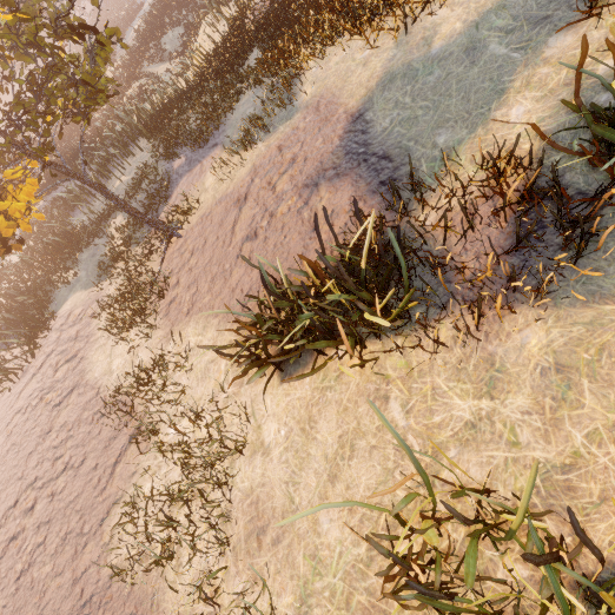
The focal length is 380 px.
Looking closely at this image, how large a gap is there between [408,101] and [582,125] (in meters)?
2.63

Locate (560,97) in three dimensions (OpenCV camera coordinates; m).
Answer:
(2.78, -2.33, 4.41)

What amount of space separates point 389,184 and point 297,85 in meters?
4.75

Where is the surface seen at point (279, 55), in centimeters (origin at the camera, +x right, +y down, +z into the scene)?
(-72, -624, 952)

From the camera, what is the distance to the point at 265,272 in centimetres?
520

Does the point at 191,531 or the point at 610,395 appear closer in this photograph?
the point at 610,395

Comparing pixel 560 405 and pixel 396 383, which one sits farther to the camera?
pixel 396 383

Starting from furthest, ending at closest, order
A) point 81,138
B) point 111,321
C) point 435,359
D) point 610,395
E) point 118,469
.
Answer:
point 111,321 > point 81,138 > point 118,469 > point 435,359 > point 610,395

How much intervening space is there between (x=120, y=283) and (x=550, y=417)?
10032mm

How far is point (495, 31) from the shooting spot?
215 inches

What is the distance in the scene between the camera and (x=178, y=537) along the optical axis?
489 centimetres

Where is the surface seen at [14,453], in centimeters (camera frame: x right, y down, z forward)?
(-643, 319, 784)

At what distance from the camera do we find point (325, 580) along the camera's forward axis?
367 cm

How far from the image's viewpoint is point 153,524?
4.90 meters

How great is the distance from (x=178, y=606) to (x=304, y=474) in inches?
86.8

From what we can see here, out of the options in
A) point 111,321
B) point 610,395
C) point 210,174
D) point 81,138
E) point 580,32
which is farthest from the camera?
point 210,174

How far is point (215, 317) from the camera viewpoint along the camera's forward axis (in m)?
6.93

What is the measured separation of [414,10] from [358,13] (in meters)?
1.19

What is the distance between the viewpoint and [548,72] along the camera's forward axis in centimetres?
464

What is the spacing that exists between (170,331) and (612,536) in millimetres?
7117

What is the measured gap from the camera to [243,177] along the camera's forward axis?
853 cm

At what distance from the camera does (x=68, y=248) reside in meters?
12.4

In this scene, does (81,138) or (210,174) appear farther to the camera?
(210,174)
